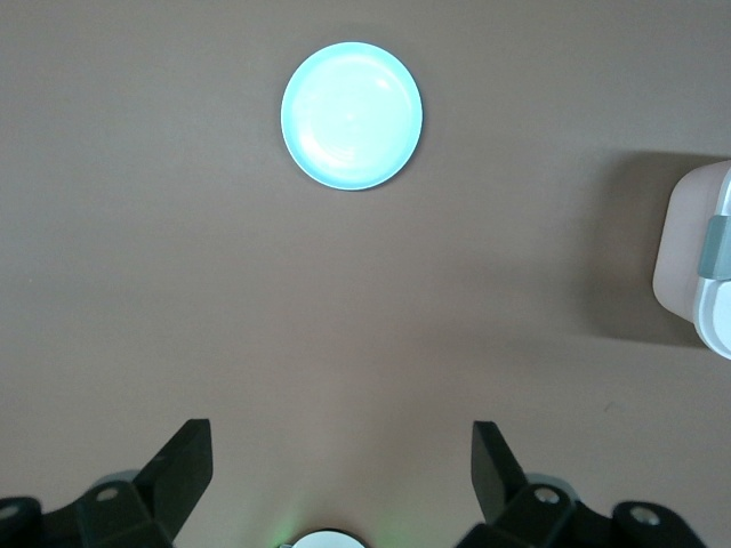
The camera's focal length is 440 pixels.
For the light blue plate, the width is 18.8 centimeters.
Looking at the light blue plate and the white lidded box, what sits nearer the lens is the white lidded box.
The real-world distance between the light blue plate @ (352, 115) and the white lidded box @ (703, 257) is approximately 43.7 centimeters.
